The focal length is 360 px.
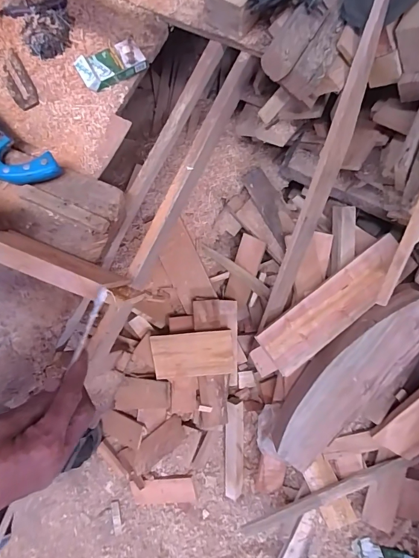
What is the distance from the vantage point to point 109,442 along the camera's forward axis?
1.150 meters

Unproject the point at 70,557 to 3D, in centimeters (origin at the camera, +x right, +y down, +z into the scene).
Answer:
(-43.0, 85.0, 111.3)

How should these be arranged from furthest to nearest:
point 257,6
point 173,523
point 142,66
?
1. point 173,523
2. point 142,66
3. point 257,6

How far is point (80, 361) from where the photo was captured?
39.0 centimetres

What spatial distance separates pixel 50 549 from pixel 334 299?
1.137 m

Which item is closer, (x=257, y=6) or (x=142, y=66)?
(x=257, y=6)

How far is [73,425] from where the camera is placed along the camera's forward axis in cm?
37.3

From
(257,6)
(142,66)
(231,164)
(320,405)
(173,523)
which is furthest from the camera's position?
(173,523)

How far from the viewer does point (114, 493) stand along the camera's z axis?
1.144 metres

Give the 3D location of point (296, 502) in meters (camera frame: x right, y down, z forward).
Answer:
(0.221, 0.573, 0.949)

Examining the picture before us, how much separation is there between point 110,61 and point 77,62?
57 millimetres

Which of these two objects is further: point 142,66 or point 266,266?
point 266,266

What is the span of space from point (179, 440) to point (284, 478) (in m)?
0.309

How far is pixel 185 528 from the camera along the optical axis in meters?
1.099

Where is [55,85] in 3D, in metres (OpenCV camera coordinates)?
(-0.284, -0.356, 0.625)

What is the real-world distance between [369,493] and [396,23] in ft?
3.432

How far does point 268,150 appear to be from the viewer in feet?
3.256

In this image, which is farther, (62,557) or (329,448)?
(62,557)

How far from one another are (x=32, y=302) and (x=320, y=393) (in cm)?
67.0

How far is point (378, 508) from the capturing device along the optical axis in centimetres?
94.4

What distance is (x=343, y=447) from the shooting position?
936 mm

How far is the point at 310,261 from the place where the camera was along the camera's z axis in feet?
2.903

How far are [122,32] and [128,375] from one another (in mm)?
867
